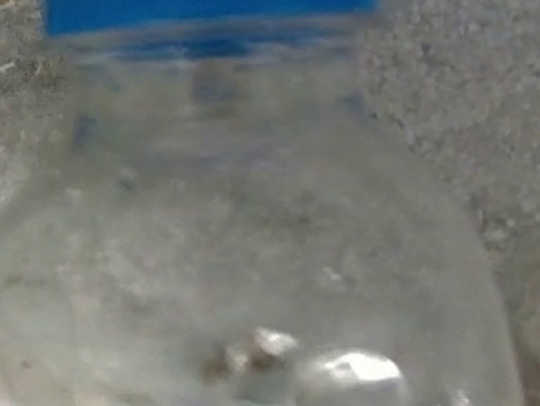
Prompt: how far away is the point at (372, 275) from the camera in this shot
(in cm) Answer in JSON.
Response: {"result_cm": 6.5}

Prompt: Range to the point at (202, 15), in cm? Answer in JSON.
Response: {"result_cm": 6.1}

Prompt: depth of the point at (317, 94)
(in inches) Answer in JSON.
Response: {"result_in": 2.9}

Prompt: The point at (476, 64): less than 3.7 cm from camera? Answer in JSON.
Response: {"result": false}

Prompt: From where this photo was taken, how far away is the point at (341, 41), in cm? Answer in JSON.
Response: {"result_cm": 8.0}

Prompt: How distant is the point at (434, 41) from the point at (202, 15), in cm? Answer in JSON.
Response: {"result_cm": 3.5}

